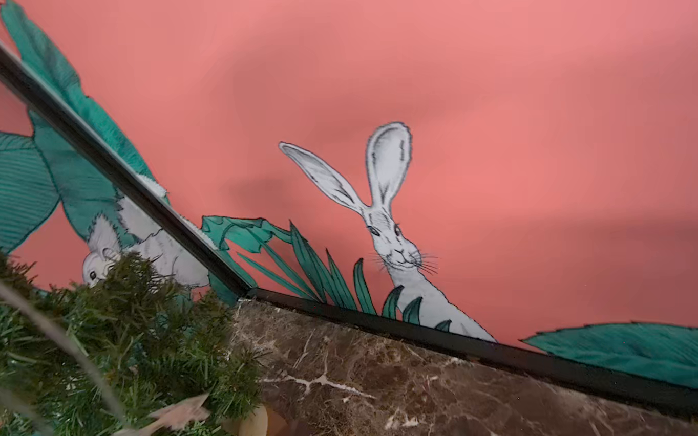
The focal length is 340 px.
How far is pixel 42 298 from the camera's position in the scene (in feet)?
1.024

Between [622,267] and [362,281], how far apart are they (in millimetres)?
326

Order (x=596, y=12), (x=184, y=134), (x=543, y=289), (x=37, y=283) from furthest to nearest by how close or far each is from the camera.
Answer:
(x=37, y=283) → (x=184, y=134) → (x=543, y=289) → (x=596, y=12)

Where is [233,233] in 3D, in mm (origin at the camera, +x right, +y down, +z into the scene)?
(-210, 29, 654)

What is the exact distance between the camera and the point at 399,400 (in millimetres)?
411

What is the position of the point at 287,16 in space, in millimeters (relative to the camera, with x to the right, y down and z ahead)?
(-45, -142, 278)

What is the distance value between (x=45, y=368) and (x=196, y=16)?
0.305 metres

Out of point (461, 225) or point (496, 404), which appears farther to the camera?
point (496, 404)

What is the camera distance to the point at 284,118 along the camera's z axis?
1.184 feet

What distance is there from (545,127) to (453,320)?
28.9cm

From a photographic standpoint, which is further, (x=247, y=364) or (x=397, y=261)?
(x=397, y=261)

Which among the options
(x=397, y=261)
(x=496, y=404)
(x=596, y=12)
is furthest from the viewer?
(x=397, y=261)

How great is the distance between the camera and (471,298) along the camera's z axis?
389 mm

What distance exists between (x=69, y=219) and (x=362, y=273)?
1.763 ft

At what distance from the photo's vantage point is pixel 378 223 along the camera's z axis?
394 mm

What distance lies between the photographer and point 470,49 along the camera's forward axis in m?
0.217

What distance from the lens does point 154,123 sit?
515mm

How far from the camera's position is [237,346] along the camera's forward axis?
0.673 metres

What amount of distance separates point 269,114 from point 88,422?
1.036 ft

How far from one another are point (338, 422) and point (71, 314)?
0.310 m

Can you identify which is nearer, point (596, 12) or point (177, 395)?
point (596, 12)

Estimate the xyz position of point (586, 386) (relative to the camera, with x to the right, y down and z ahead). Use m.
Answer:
(0.243, 0.160, 0.322)

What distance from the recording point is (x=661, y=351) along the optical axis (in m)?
0.282
